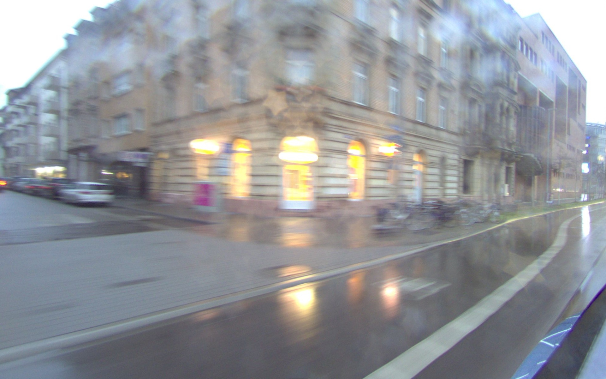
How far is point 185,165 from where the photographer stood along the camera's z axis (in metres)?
18.8

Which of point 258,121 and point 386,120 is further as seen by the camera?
point 386,120

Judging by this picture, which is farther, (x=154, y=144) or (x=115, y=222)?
(x=154, y=144)

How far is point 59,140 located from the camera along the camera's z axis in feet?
123

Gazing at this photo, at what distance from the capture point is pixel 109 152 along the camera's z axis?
26.8 m

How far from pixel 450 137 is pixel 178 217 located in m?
18.1

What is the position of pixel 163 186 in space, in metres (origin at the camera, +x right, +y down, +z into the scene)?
(-9.08, 0.02, 20.96)

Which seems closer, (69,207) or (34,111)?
(69,207)

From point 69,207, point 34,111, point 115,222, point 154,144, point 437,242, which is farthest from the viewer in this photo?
point 34,111

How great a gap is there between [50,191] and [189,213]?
15.5 meters

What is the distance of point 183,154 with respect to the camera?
742 inches

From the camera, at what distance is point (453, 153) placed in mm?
22056

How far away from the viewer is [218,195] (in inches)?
630

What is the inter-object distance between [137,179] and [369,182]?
57.9ft

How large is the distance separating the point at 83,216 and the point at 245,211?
6986 millimetres

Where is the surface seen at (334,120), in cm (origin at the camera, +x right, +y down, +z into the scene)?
(163, -284, 1421)

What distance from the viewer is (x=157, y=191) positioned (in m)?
21.6

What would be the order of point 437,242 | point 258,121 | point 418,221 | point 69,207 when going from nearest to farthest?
1. point 437,242
2. point 418,221
3. point 258,121
4. point 69,207

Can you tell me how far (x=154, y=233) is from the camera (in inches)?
383

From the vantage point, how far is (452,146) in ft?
71.8

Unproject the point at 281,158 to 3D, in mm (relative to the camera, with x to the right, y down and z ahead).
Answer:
(-797, -1200, 14097)

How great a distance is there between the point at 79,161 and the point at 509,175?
42.2 meters

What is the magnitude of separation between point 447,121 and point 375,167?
29.7ft
